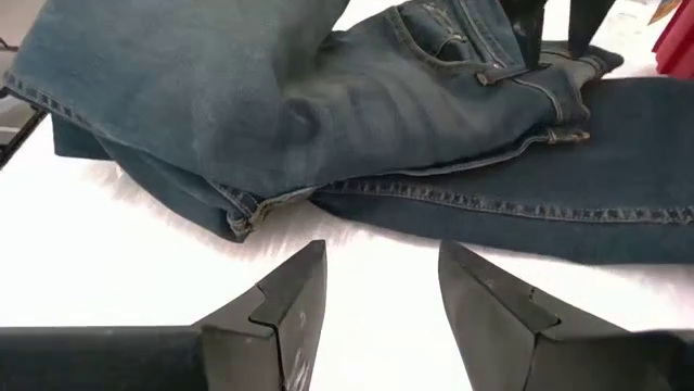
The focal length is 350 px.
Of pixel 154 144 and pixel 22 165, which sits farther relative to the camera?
pixel 22 165

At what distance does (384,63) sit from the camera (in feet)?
0.968

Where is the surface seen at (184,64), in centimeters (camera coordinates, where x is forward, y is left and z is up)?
(22.0, 10.3, 8.3)

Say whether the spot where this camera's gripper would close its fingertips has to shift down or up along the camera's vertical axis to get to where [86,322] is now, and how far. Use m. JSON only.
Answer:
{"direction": "down", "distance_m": 0.071}

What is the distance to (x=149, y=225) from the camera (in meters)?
0.295

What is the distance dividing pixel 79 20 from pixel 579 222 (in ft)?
1.212

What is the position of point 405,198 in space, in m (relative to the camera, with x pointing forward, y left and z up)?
(0.276, -0.044, -0.001)

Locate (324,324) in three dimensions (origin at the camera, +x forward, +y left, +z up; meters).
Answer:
(0.240, 0.016, -0.087)

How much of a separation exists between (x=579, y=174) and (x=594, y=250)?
0.062 m

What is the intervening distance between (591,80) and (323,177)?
0.267m

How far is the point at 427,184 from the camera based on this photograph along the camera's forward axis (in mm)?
277

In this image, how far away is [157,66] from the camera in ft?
0.724

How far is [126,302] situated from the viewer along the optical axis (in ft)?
0.841

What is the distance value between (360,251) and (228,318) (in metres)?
0.213

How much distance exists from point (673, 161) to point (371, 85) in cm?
24.5

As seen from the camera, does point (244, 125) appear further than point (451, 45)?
No

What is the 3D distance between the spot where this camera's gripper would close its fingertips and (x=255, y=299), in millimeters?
50

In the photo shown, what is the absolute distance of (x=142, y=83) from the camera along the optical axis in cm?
22.1

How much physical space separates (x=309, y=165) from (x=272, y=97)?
49mm

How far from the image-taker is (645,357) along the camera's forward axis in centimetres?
4.0

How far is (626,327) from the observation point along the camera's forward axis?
0.225m

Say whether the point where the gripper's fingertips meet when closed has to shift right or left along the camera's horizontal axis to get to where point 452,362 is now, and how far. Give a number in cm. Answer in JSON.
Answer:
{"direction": "right", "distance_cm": 5.5}

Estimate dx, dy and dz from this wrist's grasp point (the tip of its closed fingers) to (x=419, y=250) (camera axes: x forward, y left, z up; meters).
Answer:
(0.159, -0.043, -0.022)

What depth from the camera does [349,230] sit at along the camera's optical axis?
0.924 feet
